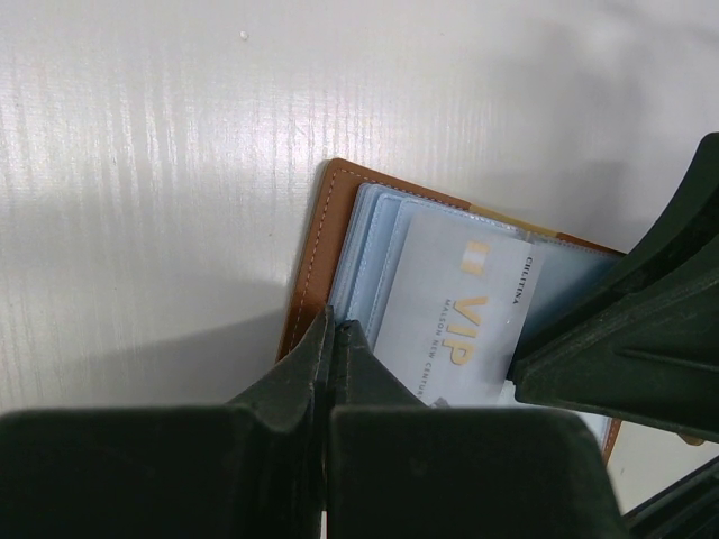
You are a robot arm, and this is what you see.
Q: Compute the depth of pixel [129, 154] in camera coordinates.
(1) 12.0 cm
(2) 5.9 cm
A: (1) 12.0 cm
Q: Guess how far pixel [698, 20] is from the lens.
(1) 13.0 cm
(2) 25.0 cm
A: (2) 25.0 cm
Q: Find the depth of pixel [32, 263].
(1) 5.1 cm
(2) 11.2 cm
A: (2) 11.2 cm
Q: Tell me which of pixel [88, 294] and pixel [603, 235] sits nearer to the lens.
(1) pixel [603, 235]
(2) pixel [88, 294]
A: (2) pixel [88, 294]
